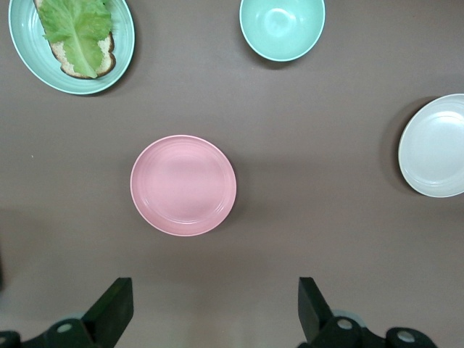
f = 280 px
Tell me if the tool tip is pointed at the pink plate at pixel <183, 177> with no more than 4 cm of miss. No
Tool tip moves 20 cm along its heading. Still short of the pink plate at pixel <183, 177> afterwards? Yes
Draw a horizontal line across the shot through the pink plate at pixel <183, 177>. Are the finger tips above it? No
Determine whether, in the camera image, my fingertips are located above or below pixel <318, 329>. Above
